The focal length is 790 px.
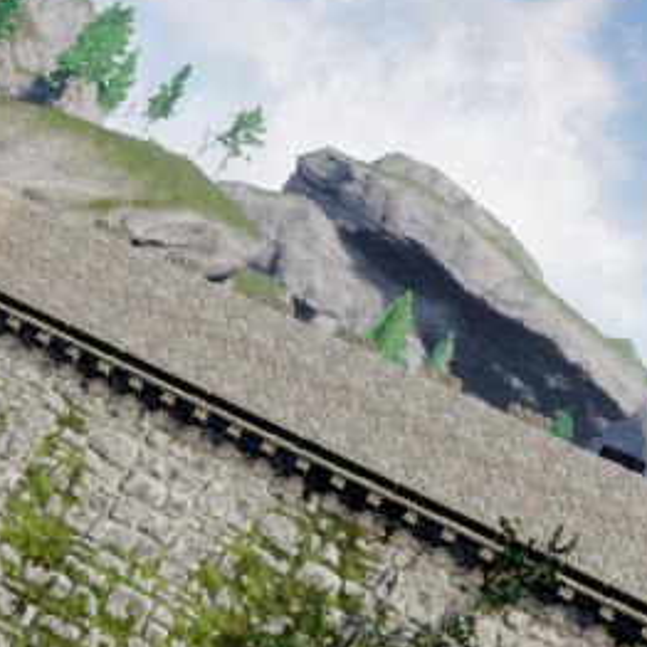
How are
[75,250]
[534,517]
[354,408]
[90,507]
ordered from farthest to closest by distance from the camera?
[75,250] → [90,507] → [354,408] → [534,517]

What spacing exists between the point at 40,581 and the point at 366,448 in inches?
330

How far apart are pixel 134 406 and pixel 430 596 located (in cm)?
905

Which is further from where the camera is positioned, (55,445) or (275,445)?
(55,445)

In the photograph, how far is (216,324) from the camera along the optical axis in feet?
72.4

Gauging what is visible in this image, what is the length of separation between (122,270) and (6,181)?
42.8 metres

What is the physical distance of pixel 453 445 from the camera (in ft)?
64.7

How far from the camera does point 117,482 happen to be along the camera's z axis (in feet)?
72.3

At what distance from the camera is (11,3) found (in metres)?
79.2

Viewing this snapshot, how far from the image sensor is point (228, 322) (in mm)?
21988

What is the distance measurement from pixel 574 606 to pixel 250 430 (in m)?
8.89

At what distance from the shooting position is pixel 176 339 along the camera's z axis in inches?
874

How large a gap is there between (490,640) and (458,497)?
3.21m

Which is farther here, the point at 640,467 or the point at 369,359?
the point at 640,467

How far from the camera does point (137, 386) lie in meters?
22.2

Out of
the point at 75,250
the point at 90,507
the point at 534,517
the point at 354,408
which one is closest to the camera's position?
the point at 534,517

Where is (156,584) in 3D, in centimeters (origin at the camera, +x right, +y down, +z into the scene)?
(-365, 603, 2111)

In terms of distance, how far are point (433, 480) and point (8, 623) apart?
416 inches

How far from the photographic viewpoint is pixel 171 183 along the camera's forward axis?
7027 centimetres

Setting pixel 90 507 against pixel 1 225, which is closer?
pixel 90 507

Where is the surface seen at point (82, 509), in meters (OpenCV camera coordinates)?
(-5.62, 4.41, 22.07)

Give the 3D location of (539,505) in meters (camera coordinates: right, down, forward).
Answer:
(5.26, 4.25, 18.87)

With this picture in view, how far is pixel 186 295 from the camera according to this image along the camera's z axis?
2249cm
